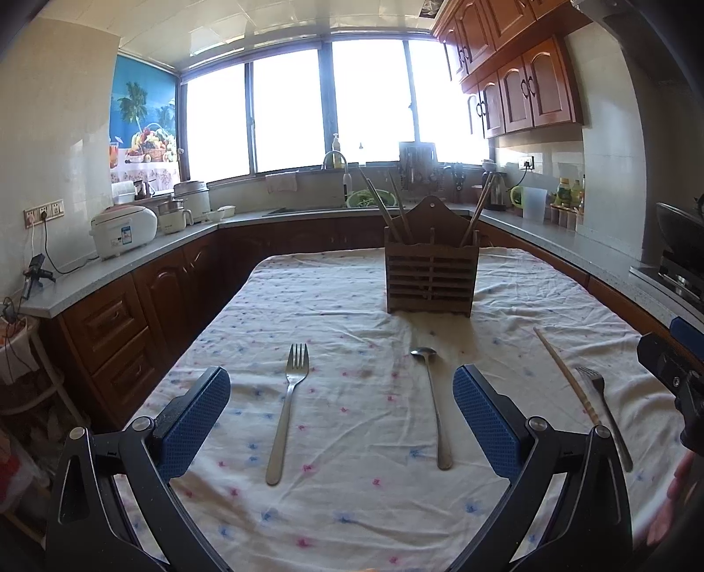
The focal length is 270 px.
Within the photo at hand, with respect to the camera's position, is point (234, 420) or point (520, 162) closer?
point (234, 420)

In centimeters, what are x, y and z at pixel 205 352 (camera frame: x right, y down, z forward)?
(-19.5, 9.3, 35.7)

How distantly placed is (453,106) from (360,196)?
118.4 centimetres

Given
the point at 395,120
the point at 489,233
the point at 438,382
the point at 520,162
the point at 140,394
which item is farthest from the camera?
the point at 395,120

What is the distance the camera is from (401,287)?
0.426m

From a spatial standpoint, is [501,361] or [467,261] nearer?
[501,361]

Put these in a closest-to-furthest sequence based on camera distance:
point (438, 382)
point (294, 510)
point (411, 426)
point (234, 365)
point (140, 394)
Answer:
point (294, 510) < point (411, 426) < point (438, 382) < point (234, 365) < point (140, 394)

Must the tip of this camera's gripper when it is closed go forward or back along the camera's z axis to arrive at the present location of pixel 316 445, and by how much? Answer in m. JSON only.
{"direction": "forward", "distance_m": 0.084}

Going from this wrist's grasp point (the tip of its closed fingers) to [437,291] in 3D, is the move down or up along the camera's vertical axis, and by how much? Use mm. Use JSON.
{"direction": "up", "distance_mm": 30}

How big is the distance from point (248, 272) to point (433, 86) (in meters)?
2.019

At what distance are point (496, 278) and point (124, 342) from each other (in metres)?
1.181

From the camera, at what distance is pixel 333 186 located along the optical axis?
1841mm

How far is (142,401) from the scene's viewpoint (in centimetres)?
79.1

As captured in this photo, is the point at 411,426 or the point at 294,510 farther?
the point at 411,426

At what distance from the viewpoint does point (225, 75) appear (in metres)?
1.691

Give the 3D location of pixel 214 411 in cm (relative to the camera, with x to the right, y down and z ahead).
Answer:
(-4.7, 4.7, 8.8)

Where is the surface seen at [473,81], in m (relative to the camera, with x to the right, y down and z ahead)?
(0.901, -1.384, 1.244)

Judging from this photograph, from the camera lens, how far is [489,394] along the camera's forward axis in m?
0.081

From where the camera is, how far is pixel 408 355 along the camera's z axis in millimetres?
332

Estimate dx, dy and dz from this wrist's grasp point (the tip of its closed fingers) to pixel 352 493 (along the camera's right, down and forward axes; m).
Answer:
(0.011, 0.124, 0.037)

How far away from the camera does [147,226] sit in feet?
3.470

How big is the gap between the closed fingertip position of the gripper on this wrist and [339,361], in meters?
0.211

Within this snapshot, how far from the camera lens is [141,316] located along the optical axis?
0.856 metres

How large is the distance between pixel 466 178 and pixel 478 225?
62.0 cm

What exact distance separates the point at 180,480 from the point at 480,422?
0.794 feet

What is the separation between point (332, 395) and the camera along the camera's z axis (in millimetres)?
276

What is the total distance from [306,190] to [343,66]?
1.150m
